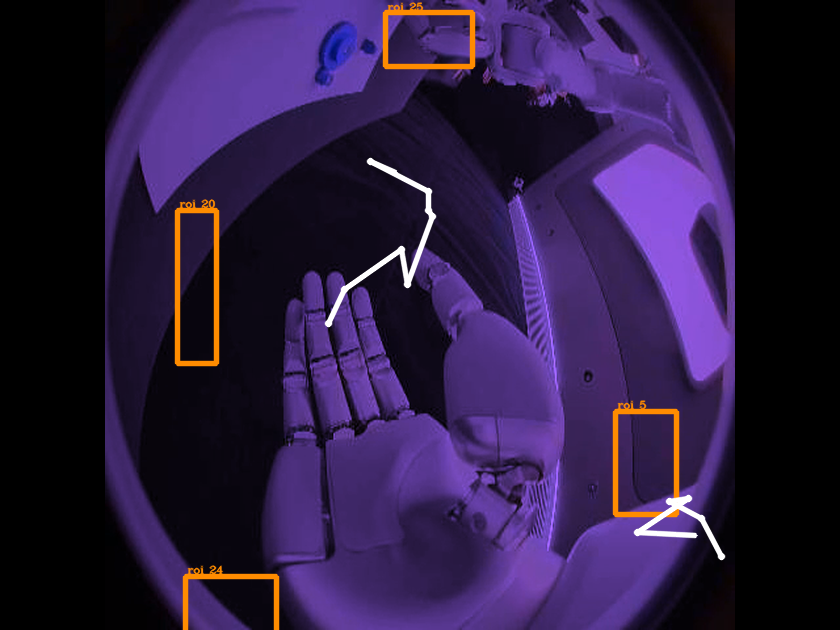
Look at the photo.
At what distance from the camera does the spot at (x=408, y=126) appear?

Approximately 1189 mm.

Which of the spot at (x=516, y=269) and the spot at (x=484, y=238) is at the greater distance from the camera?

The spot at (x=516, y=269).

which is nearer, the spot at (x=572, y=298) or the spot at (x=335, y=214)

The spot at (x=335, y=214).

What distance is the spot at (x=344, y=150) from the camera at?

Approximately 702 mm.

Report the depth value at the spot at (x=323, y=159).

Approximately 612 mm.

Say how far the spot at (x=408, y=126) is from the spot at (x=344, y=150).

Approximately 849 mm.

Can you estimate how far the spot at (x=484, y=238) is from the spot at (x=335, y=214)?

Approximately 1177 mm.

